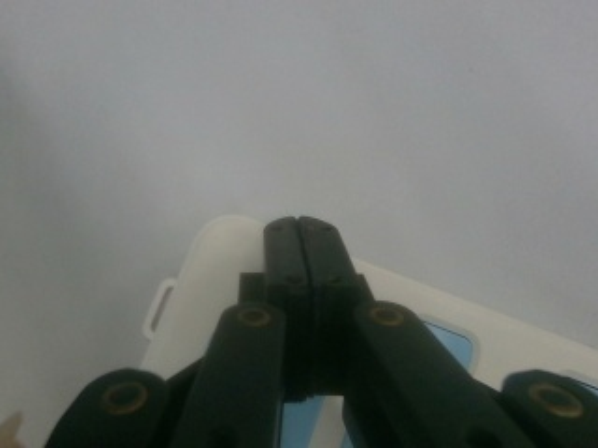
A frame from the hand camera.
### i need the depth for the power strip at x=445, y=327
About 118 mm

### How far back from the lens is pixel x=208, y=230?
About 116 mm

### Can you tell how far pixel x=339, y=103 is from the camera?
About 158 mm

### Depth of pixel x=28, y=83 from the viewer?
About 146 mm

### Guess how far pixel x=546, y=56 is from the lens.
About 171 mm

